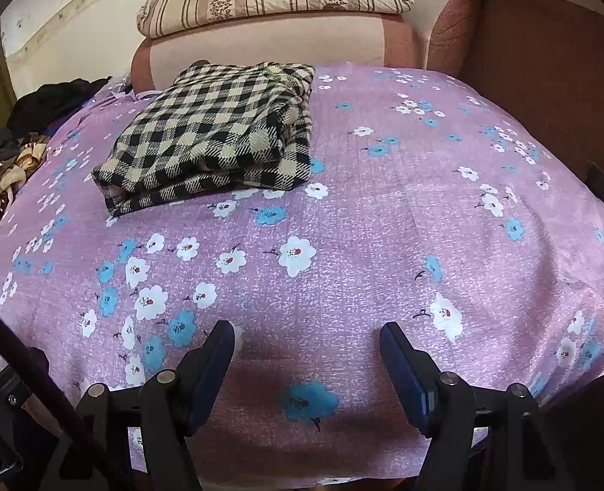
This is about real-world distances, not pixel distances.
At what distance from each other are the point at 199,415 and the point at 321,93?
0.418 m

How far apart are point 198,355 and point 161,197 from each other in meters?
0.163

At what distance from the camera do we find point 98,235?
0.188 metres

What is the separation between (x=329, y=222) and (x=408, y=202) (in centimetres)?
6.4

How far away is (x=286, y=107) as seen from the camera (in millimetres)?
178

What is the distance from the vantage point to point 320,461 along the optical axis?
8.7 cm

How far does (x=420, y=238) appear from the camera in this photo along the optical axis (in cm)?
15.8

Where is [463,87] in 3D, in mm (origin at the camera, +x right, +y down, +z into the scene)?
(374, -376, 444)

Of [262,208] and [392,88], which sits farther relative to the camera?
[392,88]

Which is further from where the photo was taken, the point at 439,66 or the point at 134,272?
the point at 439,66

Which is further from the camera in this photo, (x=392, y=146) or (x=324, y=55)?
(x=324, y=55)

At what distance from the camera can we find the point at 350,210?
18.2cm

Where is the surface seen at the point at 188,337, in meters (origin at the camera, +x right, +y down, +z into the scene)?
(-0.063, 0.050, 0.128)

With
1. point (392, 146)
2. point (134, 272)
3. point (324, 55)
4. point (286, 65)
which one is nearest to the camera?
point (134, 272)

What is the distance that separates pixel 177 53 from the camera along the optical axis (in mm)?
488

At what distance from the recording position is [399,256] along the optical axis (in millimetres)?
151

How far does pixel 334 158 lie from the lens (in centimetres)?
23.3

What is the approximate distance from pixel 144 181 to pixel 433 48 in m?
0.761

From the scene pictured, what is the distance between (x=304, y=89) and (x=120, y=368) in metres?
0.313

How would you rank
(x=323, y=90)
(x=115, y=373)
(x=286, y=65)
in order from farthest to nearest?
1. (x=323, y=90)
2. (x=286, y=65)
3. (x=115, y=373)

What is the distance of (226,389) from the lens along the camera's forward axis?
4.36 inches

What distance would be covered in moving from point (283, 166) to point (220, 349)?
0.480ft

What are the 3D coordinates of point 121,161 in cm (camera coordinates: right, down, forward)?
(-16.0, -7.6, 18.2)
